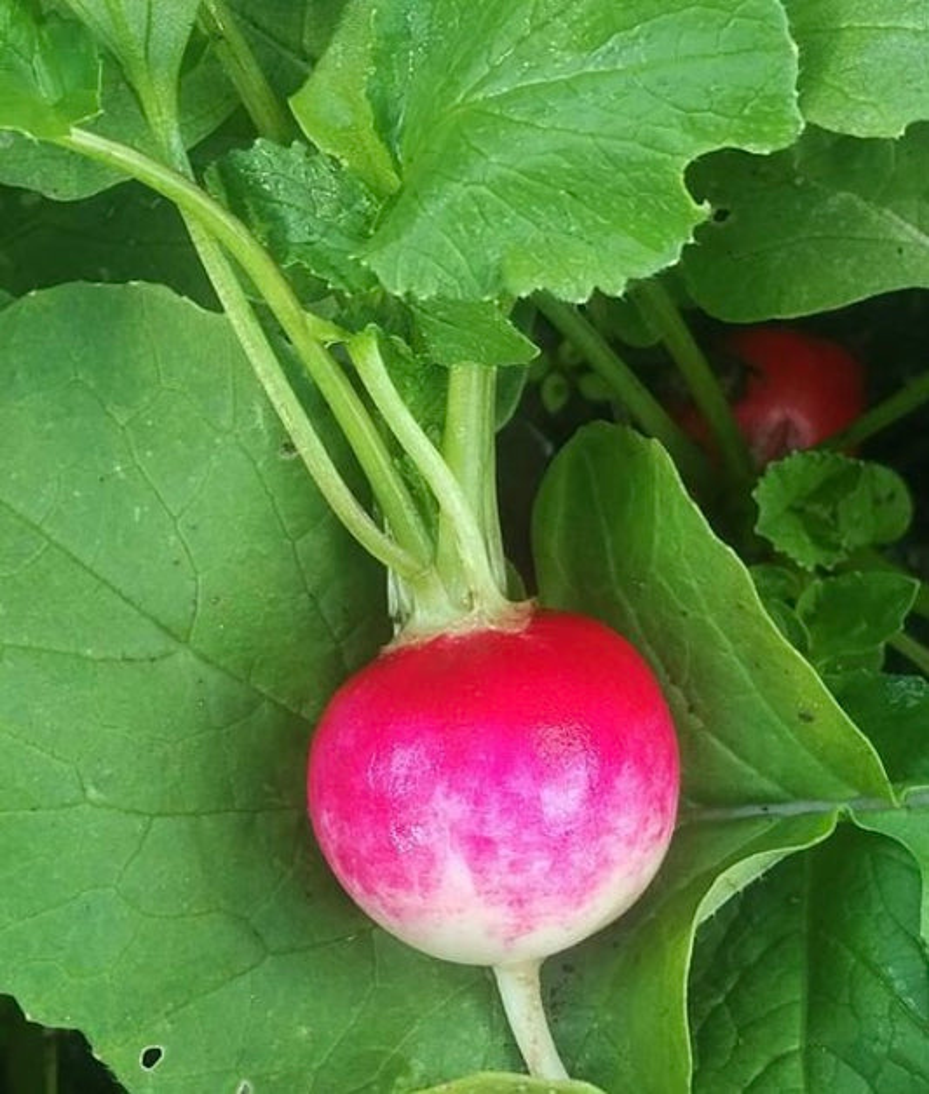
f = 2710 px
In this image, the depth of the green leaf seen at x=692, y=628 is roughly 32.3 centimetres.
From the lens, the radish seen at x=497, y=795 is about 30.0 centimetres away.
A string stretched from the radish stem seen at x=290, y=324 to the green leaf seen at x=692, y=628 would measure 6.2 centimetres.
